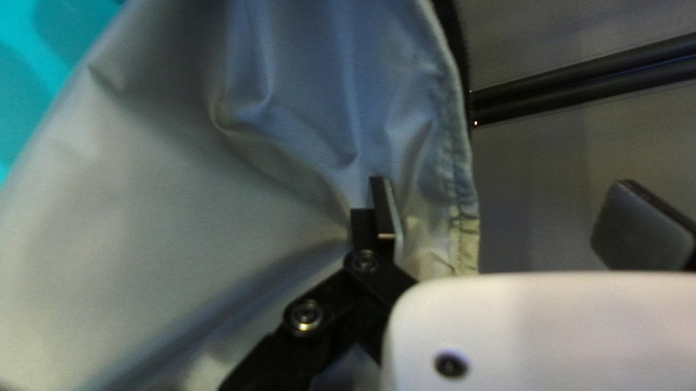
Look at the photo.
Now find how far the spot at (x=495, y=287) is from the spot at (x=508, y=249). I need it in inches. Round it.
That's roughly 19 in.
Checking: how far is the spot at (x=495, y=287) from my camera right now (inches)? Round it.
That's 3 in.
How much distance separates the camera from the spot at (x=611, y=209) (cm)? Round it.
14 cm from the camera.
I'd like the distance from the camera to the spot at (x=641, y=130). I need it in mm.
The depth is 434 mm.
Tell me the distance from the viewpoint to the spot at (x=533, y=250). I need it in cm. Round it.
49 cm, roughly.
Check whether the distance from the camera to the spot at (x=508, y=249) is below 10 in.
No
